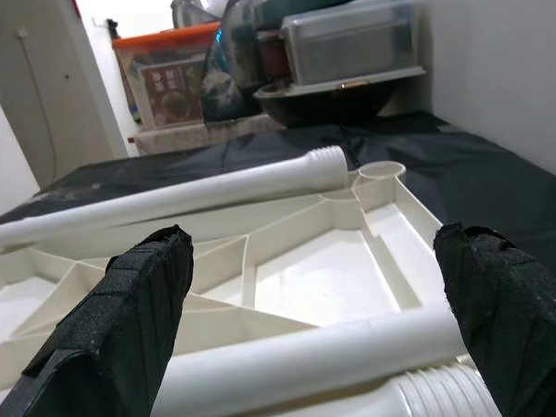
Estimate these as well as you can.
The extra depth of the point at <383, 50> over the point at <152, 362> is 26.6 inches.
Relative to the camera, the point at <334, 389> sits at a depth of 6.5 inches.
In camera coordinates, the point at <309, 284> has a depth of 12.2 inches.
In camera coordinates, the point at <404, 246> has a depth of 12.6 inches.
